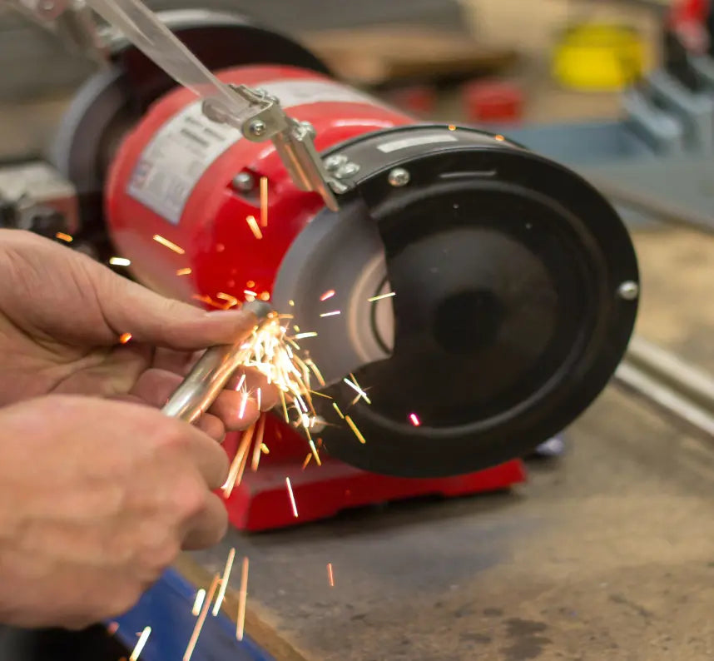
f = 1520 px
Prompt: how wide is the yellow object in background located at [598, 57], more than 5 centimeters? Reply YES or NO.
Response: YES.

Prompt: Would you mind estimating how wide the metal workpiece is in cm? Reply in plain English.
Response: Maybe 1.6 centimeters.

Prompt: Find the distance between the red grinder body and the camera. [cm] Reply in plain English.
Response: I'd say 78.8 centimeters.

